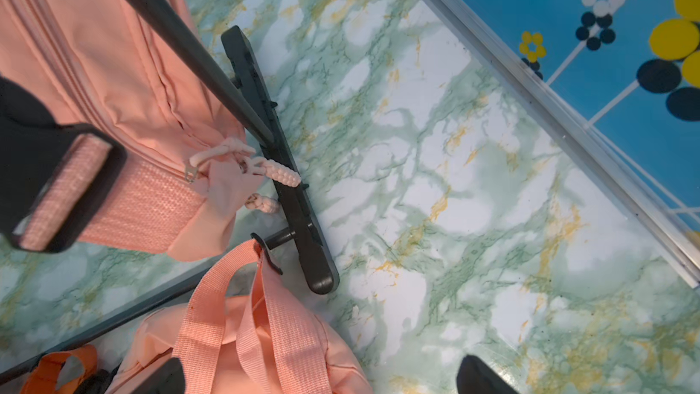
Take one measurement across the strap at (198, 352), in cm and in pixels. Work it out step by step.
Physical size ≈ 3.8 cm
Edge pixels: (175, 345), (217, 358)
Size in pixels = √((217 - 175)² + (358 - 345)²) = 44 px
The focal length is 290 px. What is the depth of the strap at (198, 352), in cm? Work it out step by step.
Distance from the camera = focal length × physical size / size in pixels = 290 × 3.8 / 44 = 25.0 cm
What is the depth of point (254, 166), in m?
0.228
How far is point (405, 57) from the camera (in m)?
0.321
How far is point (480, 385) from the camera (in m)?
0.078
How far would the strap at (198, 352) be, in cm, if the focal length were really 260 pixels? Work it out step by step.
Distance from the camera = focal length × physical size / size in pixels = 260 × 3.8 / 44 = 22.5 cm
